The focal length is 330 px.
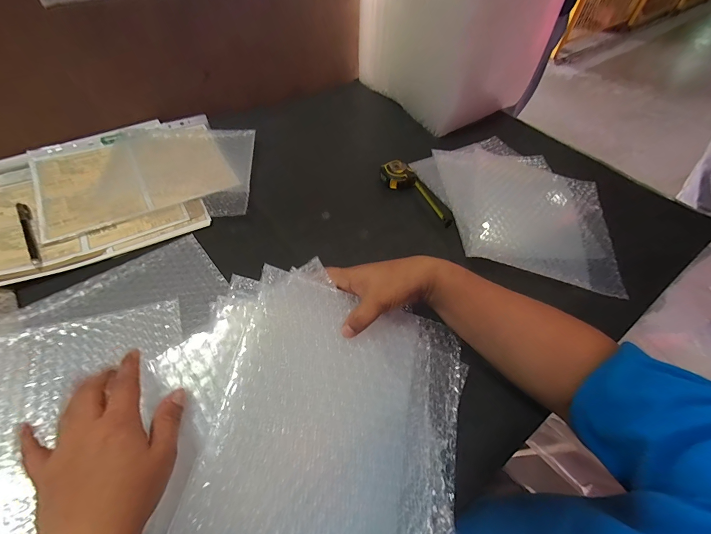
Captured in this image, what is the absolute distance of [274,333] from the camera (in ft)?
1.008

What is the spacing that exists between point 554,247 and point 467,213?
0.449ft

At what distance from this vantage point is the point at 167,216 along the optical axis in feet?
1.732

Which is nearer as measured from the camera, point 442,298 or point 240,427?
point 240,427

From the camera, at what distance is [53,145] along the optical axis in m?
0.584

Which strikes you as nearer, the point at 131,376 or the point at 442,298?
the point at 131,376

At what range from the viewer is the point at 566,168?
0.683 meters

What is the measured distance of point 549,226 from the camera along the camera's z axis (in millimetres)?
518

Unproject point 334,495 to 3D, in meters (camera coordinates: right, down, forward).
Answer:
(-0.017, 0.191, 0.273)

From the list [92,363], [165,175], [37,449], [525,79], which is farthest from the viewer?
[525,79]

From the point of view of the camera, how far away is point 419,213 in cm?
55.9

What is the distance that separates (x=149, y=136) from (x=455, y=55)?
60.0 cm

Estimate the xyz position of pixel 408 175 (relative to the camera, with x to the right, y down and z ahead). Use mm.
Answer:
(95, -163, 579)

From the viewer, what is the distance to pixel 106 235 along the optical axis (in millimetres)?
496

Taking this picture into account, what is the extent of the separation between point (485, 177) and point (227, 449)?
0.521m

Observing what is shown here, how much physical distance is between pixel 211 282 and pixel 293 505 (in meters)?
0.298

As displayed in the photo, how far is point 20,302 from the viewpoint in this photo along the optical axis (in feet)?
1.394

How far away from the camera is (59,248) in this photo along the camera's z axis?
0.475 metres

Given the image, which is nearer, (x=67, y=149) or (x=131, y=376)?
(x=131, y=376)

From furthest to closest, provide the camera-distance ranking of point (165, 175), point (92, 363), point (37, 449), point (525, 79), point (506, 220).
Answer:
point (525, 79) > point (165, 175) > point (506, 220) > point (92, 363) > point (37, 449)

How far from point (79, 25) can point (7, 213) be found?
31.7 cm

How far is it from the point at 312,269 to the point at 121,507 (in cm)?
23.1

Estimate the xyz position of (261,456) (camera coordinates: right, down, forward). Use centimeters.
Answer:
(-7.6, 15.4, 26.5)
